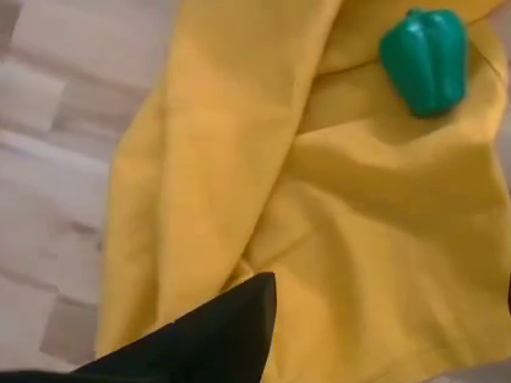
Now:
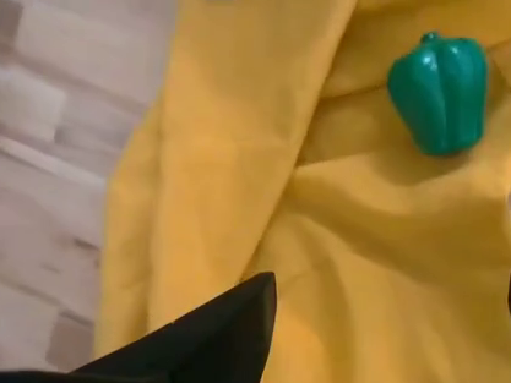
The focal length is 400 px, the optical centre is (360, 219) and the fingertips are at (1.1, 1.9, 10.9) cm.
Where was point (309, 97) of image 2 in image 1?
[307, 72]
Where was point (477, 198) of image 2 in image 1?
[464, 149]
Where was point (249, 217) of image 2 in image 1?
[253, 184]
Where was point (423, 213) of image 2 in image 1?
[416, 169]
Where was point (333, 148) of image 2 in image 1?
[330, 119]
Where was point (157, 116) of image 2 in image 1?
[160, 98]
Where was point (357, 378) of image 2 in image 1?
[362, 332]
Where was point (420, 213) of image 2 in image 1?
[414, 169]
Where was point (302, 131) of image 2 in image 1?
[301, 103]
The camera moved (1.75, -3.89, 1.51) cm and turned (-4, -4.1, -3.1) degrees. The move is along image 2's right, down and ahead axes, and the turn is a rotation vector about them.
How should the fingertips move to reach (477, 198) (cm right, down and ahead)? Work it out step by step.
In image 1: (464, 149)
Lens distortion: small
Corrected for the turn = (464, 149) rotated by (4, 4.1, 3.1) degrees = (502, 125)
Disparity in y = 125 - 198 = -73 px
Pixels from centre = 125 - 219 = -94 px
Depth = (focal length * move down - pixels from centre * move ahead) / disparity = (400 * (-3.89) - (-94) * 1.51) / (-73) = (-1556 - (-141.94)) / (-73) = -1414.06 / (-73) = 19.4 cm
Right of the camera = (x - centre x) * depth / focal length = (477 - 360) * 19.4 / 400 = 5.7 cm
Down from the camera = (y - centre y) * depth / focal length = (198 - 219) * 19.4 / 400 = -1.0 cm
Offset = (right, down, depth) - fingertips = (5.7, -1.0, 19.4) - (1.1, 1.9, 10.9) = (4.6, -2.9, 8.5) cm
Is that point where the fingertips would close? no
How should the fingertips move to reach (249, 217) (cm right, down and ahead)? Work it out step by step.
In image 1: (253, 184)
Lens distortion: small
Corrected for the turn = (253, 184) rotated by (4, 4.1, 3.1) degrees = (285, 151)
Disparity in y = 151 - 217 = -66 px
Pixels from centre = 151 - 219 = -68 px
Depth = (focal length * move down - pixels from centre * move ahead) / disparity = (400 * (-3.89) - (-68) * 1.51) / (-66) = (-1556 - (-102.68)) / (-66) = -1453.32 / (-66) = 22.0 cm
Right of the camera = (x - centre x) * depth / focal length = (249 - 360) * 22.0 / 400 = -6.1 cm
Down from the camera = (y - centre y) * depth / focal length = (217 - 219) * 22.0 / 400 = -0.1 cm
Offset = (right, down, depth) - fingertips = (-6.1, -0.1, 22.0) - (1.1, 1.9, 10.9) = (-7.2, -2.0, 11.1) cm
Is that point where the fingertips would close? no
